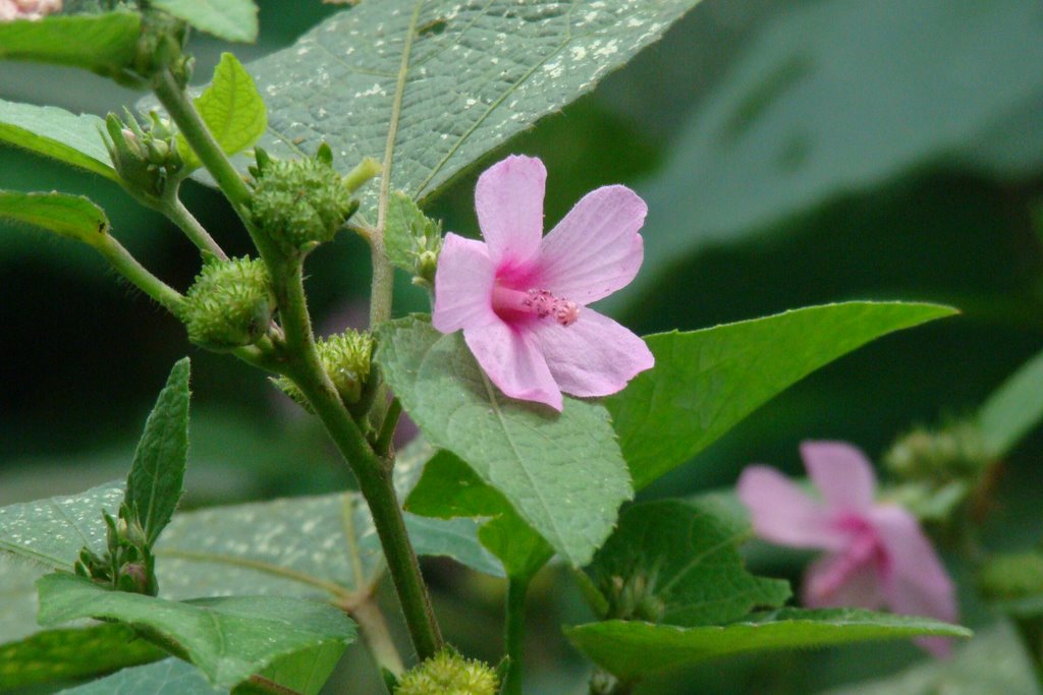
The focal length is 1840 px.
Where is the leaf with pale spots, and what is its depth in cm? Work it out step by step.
Pixel: (510, 438)
Edge pixels: (379, 332), (614, 521)
Size in the image = √((614 − 379)² + (521 − 332)²) = 302 px
Actual size ≈ 2.8 cm
Distance = focal length × actual size / size in the image = 1840 × 2.8 / 302 = 17.1 cm
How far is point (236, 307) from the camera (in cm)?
17.1
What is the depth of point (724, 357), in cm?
19.7
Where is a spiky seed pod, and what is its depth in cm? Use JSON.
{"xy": [299, 201], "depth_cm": 17.0}
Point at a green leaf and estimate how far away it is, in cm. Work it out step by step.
Pixel: (737, 637)
Edge pixels: (581, 649), (969, 631)
Size in the image = √((969 − 581)² + (649 − 631)²) = 388 px
Actual size ≈ 4.0 cm
Distance = focal length × actual size / size in the image = 1840 × 4.0 / 388 = 19.0 cm
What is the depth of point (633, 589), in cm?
20.7
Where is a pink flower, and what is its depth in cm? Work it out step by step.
Pixel: (542, 287)
Edge pixels: (515, 156), (559, 409)
Size in the image = √((559 − 515)² + (409 − 156)²) = 257 px
Actual size ≈ 2.6 cm
Distance = focal length × actual size / size in the image = 1840 × 2.6 / 257 = 18.6 cm
